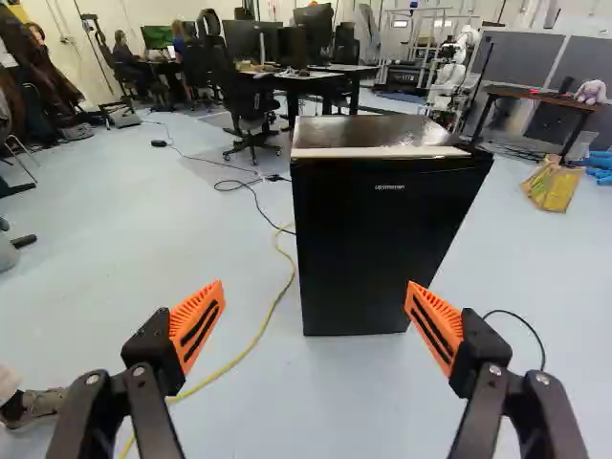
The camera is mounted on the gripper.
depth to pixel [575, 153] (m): 2.33
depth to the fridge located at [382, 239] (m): 0.64
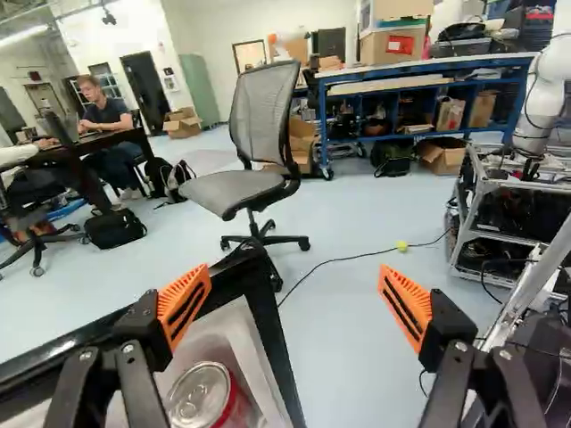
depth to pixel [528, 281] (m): 0.32
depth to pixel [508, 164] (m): 0.90
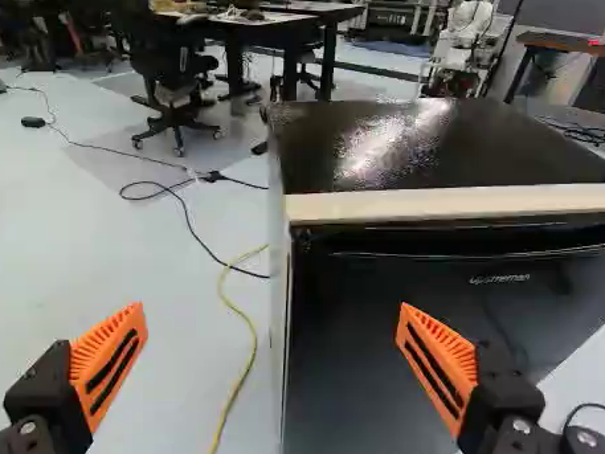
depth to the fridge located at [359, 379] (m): 0.48
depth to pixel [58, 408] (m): 0.10
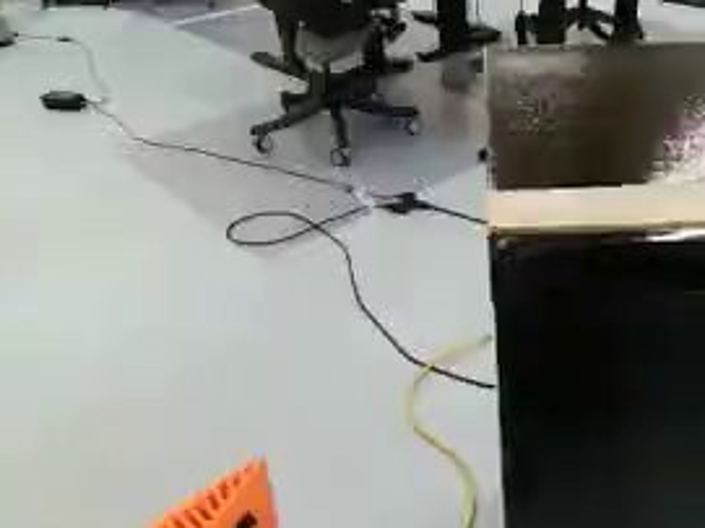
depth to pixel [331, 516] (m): 1.12
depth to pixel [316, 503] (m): 1.16
